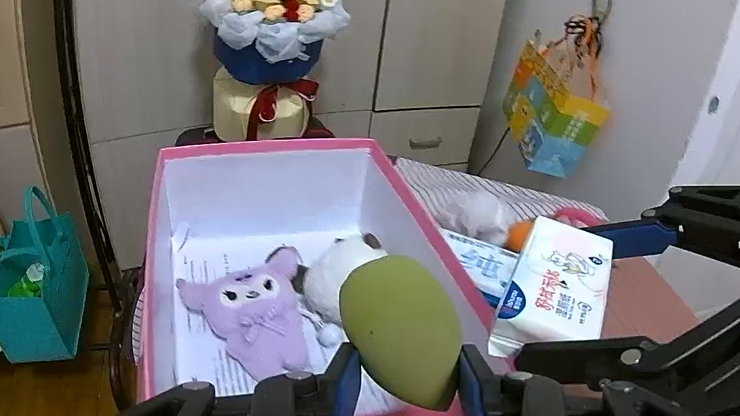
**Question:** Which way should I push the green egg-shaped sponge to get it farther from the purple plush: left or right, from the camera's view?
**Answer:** right

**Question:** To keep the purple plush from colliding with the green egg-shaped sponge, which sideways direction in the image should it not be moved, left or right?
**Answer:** right

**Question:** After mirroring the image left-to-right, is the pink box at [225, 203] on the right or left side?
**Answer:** right

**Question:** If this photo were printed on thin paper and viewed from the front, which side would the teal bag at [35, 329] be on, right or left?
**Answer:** left

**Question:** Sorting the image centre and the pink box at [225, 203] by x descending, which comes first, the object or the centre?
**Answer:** the centre

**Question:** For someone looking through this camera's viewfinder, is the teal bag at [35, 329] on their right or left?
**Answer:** left

